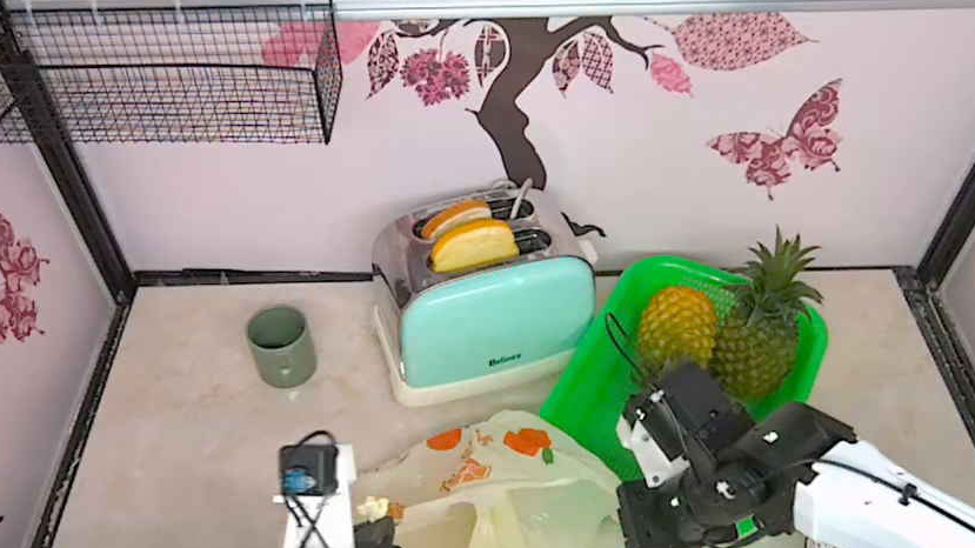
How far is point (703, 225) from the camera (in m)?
1.225
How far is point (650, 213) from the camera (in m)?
1.211
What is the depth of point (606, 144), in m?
1.121
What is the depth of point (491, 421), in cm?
96.3
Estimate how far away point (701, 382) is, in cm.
65.6
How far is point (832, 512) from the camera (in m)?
0.546
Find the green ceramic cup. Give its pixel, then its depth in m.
(279, 338), 1.080 m
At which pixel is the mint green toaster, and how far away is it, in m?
(493, 332), 0.986 m
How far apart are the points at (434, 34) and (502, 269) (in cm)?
29.0
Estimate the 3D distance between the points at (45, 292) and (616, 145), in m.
0.762
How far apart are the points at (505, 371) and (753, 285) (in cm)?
31.6
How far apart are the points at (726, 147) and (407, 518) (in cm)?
67.3
